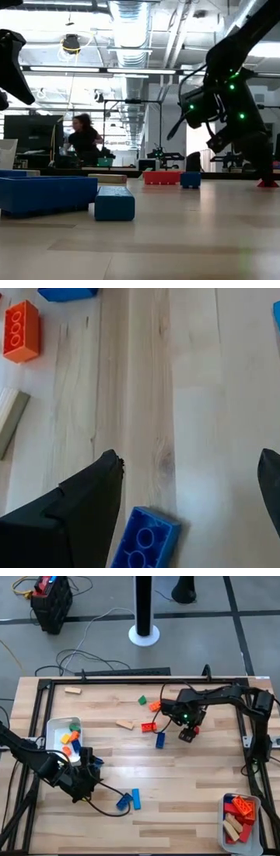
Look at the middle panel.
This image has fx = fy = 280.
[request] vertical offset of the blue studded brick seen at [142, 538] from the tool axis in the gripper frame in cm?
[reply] Move 8.8 centimetres down.
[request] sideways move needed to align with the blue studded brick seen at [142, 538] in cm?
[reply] Roughly 2.5 centimetres to the left.
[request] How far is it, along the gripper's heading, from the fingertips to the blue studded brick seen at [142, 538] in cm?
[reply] The blue studded brick seen at [142, 538]: 5.3 centimetres.
